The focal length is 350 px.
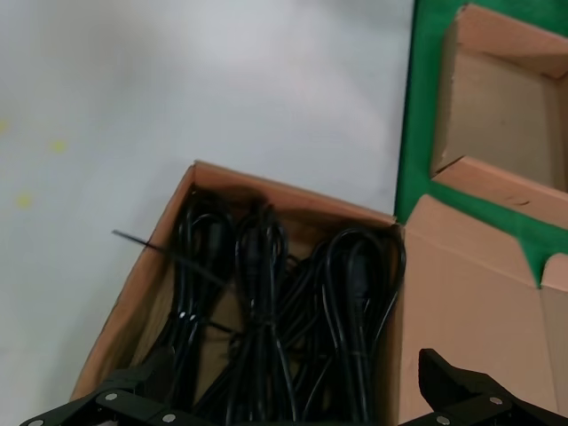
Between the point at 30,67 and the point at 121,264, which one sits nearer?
the point at 121,264

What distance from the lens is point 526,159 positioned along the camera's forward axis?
0.42 meters

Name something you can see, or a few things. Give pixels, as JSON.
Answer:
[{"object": "cords", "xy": [295, 362]}]

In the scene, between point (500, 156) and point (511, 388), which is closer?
point (511, 388)

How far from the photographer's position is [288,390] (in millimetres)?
222

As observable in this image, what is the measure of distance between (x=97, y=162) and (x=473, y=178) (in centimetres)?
36.9

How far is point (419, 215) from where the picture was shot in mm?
315

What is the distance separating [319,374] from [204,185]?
174mm

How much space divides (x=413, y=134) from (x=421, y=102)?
0.06m

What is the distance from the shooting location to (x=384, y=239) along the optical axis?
0.30 m

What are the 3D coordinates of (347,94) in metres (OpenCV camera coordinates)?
(0.076, -0.147, 0.425)

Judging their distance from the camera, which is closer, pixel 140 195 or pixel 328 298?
pixel 328 298

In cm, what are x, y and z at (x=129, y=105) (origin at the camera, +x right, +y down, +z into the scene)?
(-16.0, -11.2, 35.4)

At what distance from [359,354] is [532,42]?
48.3 cm

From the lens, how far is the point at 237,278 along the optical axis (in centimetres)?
26.4

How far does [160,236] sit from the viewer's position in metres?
0.26

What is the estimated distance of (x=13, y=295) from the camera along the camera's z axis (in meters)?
0.27

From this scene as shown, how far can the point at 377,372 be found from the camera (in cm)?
26.0
